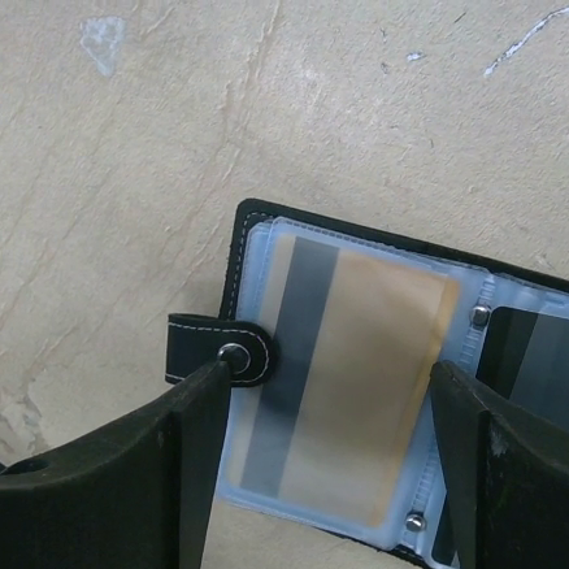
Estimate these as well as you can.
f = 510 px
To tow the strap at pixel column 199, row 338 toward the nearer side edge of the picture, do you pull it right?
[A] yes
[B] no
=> B
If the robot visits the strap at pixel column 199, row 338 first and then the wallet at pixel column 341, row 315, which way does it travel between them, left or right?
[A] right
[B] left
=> A
